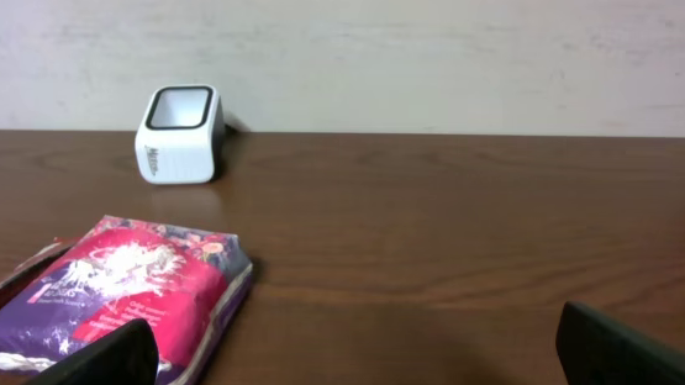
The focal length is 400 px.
As the crow flies, the surface at (593,235) to the surface at (523,228) is 6.6 centimeters.
The estimated distance from the surface at (249,223) to the surface at (499,251) is 24.6 centimeters.
The surface at (593,235) is at a depth of 39.2 centimeters.
Comparing the surface at (80,268) and the surface at (499,251), the smaller distance from the camera belongs to the surface at (80,268).
